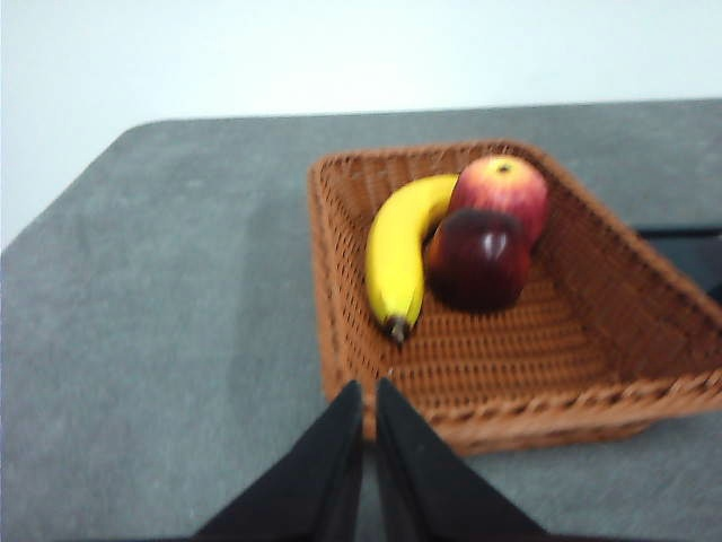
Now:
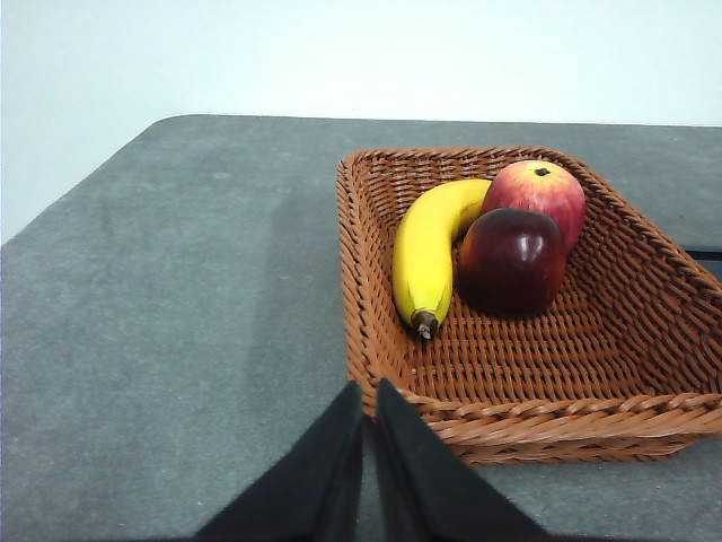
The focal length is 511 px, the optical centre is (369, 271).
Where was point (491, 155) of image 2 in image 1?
[457, 149]
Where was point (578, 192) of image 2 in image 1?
[539, 186]
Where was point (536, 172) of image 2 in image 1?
[498, 169]
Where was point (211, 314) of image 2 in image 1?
[193, 327]
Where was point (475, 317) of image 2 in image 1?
[448, 313]
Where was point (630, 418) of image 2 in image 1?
[588, 409]
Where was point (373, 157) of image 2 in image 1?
[342, 160]
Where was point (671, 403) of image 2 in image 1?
[627, 392]
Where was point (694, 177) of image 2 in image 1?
[658, 155]
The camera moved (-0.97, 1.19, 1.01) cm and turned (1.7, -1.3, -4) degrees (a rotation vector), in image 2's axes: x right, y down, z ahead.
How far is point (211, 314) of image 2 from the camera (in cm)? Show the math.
Same point in image 1: (193, 327)
Lens distortion: small
With the camera's turn undone = (193, 327) rotated by (-1.7, 1.3, 4) degrees = (201, 330)
Shift in y = 330 − 314 = 16 px
Pixels from centre = 330 − 271 = 59 px
Depth = (focal length × move down − pixels from centre × move ahead) ÷ shift = (511 × 1.19 − 59 × 1.01) ÷ 16 = (608.09 − 59.59) ÷ 16 = 548.5 ÷ 16 = 34.3 cm
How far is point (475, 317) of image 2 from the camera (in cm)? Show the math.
Same point in image 1: (448, 313)
Lens distortion: small
With the camera's turn undone = (448, 313) rotated by (-1.7, 1.3, 4) degrees = (456, 334)
Shift in x = 456 − 475 = -19 px
Pixels from centre = 456 − 369 = 87 px
Depth = (focal length × move right − pixels from centre × move ahead) ÷ shift = (511 × (-0.97) − 87 × 1.01) ÷ (-19) = (-495.67 − 87.87) ÷ (-19) = -583.54 ÷ (-19) = 30.7 cm
